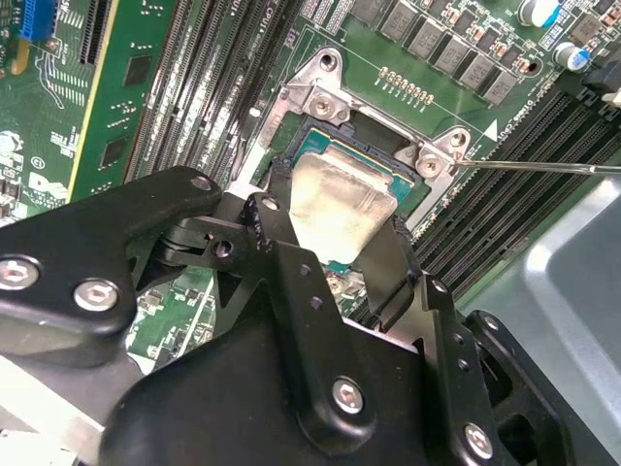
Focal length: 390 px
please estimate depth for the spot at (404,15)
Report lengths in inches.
4.7 in
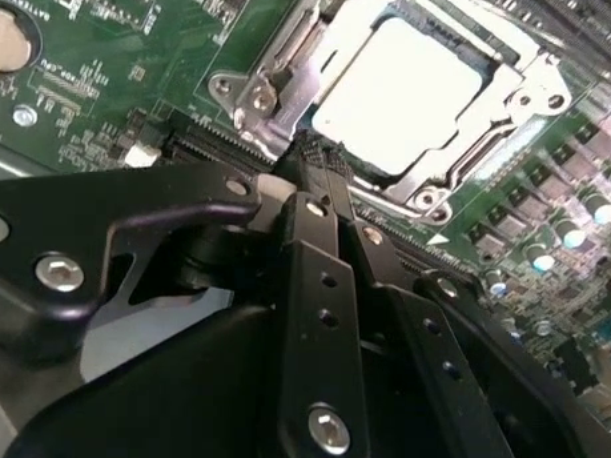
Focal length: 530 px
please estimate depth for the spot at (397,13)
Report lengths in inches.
6.0 in
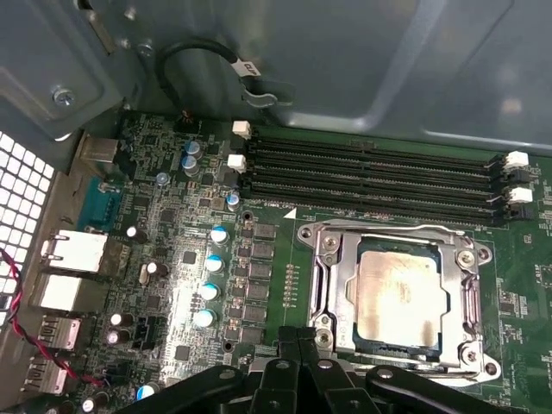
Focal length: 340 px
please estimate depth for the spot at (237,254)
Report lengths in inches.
7.0 in
